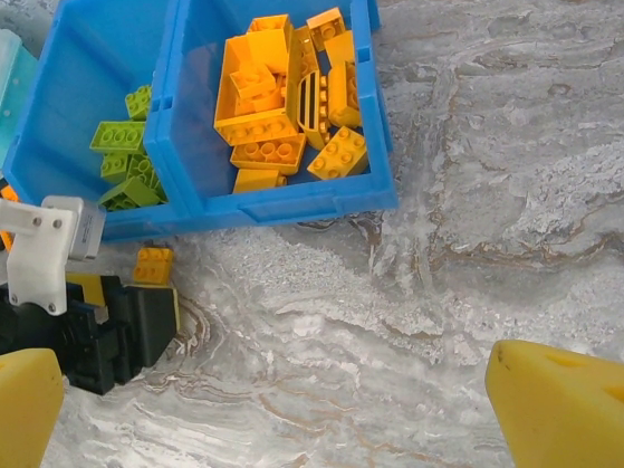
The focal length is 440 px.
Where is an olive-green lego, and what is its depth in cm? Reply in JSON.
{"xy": [115, 163], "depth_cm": 43.8}
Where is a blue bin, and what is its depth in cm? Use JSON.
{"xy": [120, 18], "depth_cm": 44.5}
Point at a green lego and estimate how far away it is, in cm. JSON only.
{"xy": [123, 137], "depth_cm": 42.8}
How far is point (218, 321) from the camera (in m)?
0.354
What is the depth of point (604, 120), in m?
0.307
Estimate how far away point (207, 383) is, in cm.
33.6
